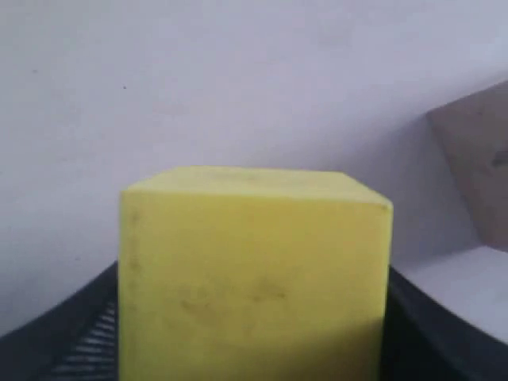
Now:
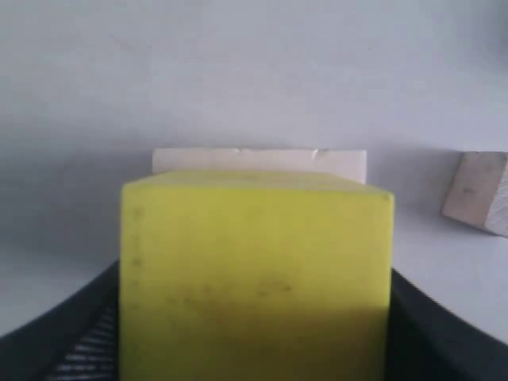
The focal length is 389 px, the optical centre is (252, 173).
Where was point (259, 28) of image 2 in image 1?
out of view
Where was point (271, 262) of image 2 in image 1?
moved
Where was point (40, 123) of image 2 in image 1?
[278, 146]
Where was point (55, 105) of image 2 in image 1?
[285, 124]
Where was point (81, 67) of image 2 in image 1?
[293, 79]
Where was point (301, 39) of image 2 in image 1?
out of view
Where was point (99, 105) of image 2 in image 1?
[324, 107]
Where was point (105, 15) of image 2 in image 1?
[296, 22]
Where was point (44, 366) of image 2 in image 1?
on the gripper
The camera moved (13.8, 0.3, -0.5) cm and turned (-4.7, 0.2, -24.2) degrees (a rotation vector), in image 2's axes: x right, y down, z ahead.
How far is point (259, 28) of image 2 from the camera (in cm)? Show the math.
Match in image 1: out of view, so can't triangulate
Depth by eye ≈ 21.6 cm
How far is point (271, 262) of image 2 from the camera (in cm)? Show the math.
Match in image 1: it moved, so can't triangulate
Depth by eye ≈ 8.0 cm
